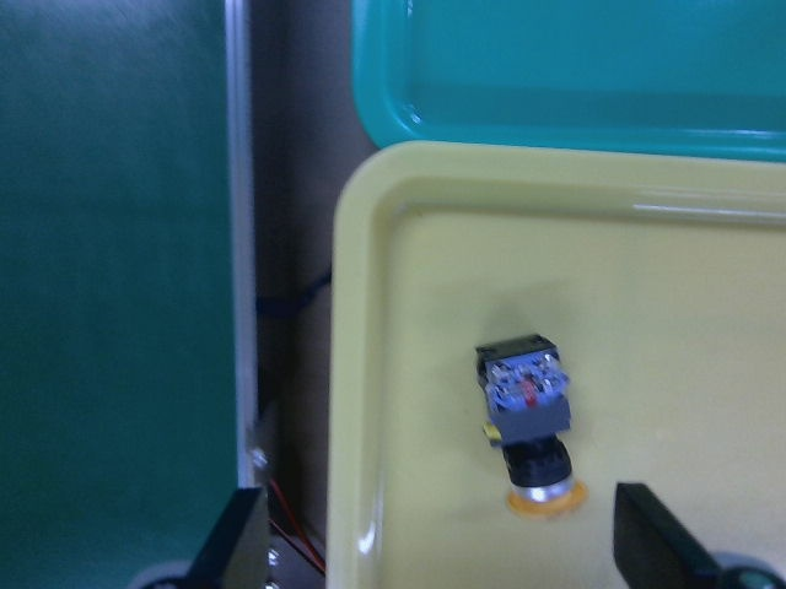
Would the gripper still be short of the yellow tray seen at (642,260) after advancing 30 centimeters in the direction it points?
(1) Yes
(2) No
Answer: (2) No
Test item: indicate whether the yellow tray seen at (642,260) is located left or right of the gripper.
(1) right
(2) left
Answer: (1) right
